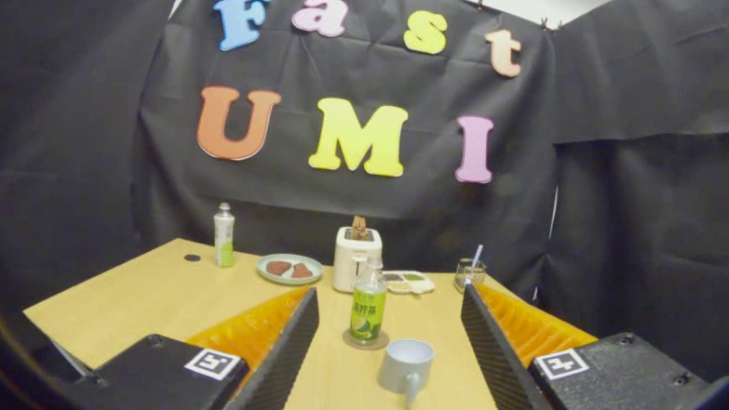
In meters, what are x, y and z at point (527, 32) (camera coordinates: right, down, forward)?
(0.814, -0.989, 1.103)

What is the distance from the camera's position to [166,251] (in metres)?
0.82

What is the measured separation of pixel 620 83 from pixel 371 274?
3.926 feet

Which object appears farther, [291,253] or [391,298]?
[291,253]

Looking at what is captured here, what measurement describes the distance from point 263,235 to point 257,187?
204mm

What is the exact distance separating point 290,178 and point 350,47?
0.64 m

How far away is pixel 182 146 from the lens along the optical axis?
0.98m

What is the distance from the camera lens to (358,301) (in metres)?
0.55

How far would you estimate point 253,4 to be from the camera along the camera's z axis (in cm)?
95.5

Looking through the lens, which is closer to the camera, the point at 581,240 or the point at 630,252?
the point at 630,252

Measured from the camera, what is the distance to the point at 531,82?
1122mm

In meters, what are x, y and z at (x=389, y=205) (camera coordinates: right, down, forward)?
(0.092, 0.005, 1.112)

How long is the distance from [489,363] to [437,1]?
152.4cm

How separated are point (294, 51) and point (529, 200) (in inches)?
48.46

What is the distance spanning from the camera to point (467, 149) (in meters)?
1.13

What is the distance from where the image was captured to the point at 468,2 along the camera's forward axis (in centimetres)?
106.3

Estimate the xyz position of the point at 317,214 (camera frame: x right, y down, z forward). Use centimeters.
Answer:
(-16.9, 4.1, 108.2)

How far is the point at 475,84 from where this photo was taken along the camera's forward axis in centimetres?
110.7

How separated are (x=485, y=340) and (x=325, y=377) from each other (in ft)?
1.41

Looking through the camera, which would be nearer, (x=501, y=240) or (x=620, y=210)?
(x=620, y=210)

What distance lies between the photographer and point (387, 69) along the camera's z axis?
3.522ft
